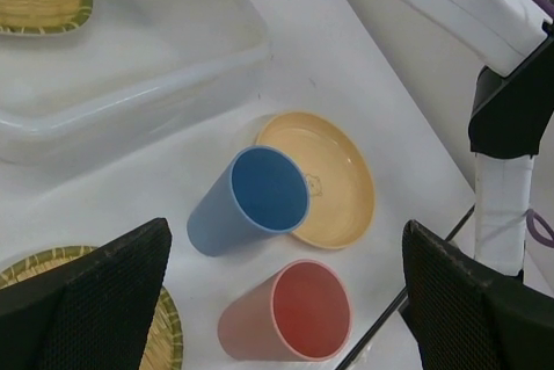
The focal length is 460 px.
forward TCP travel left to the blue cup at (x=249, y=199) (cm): 21
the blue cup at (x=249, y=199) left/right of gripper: left
